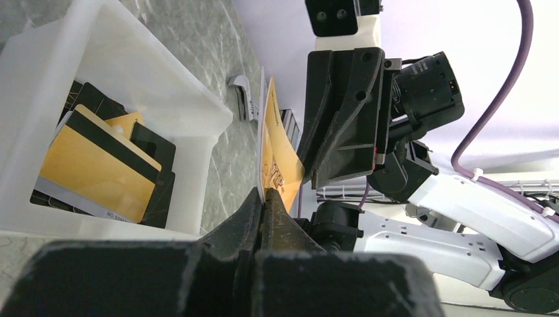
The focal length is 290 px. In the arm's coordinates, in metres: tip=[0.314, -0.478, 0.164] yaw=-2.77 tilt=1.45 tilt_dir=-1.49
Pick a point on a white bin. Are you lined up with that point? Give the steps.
White bin: at (168, 99)
Going straight down, the gripper lands at: (97, 209)
Gap right in the image ≈ 0.012 m
Gap up in the image ≈ 0.088 m
Image right, in the arm's axes = (cos(yaw), sin(yaw)) = (cos(-2.77), sin(-2.77)) = (-0.932, -0.363)
Image up, in the arm's axes = (-sin(yaw), cos(yaw)) = (0.363, -0.932)
Move = gap right × image right + gap up × image up = 0.012 × (-0.932, -0.363) + 0.088 × (0.363, -0.932) = (0.021, -0.086) m
Target = tip + move = (0.314, -0.478) + (0.021, -0.086) = (0.335, -0.564) m
Distance to move = √(0.021² + (-0.086)²) = 0.089 m
Lined up (within 0.02 m)? 0.089 ≥ 0.02, so no
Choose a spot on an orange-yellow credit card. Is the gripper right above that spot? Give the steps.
Orange-yellow credit card: at (282, 158)
Going straight down, the gripper lands at: (97, 209)
Gap right in the image ≈ 0.006 m
Gap up in the image ≈ 0.021 m
Image right, in the arm's axes = (cos(yaw), sin(yaw)) = (cos(-2.77), sin(-2.77)) = (-0.932, -0.363)
Image up, in the arm's axes = (-sin(yaw), cos(yaw)) = (0.363, -0.932)
Move = gap right × image right + gap up × image up = 0.006 × (-0.932, -0.363) + 0.021 × (0.363, -0.932) = (0.002, -0.022) m
Target = tip + move = (0.314, -0.478) + (0.002, -0.022) = (0.316, -0.500) m
Distance to move = √(0.002² + (-0.022)²) = 0.022 m
Lined up (within 0.02 m)? 0.022 ≥ 0.02, so no
